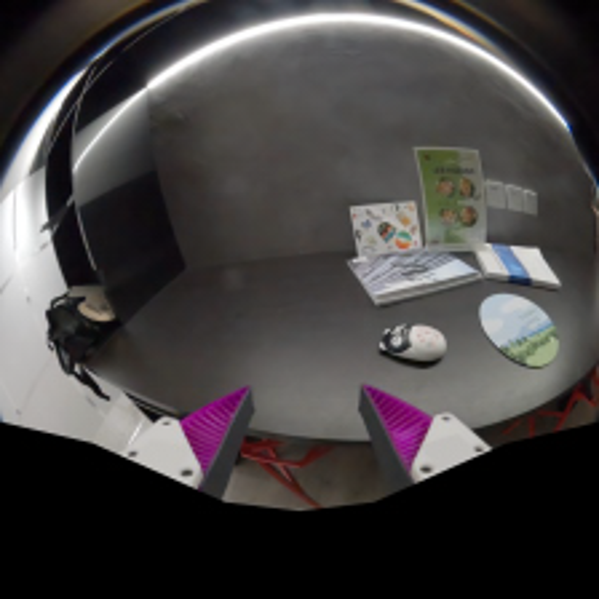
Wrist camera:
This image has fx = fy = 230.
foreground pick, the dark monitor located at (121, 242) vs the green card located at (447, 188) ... the green card
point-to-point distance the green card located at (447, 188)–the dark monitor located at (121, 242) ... 1.024 metres
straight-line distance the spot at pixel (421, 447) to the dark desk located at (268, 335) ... 0.384 metres
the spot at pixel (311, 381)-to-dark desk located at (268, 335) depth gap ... 0.115 metres
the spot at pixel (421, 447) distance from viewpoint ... 0.072 metres
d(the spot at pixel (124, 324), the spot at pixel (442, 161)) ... 1.082 metres
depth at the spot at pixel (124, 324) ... 0.606 metres
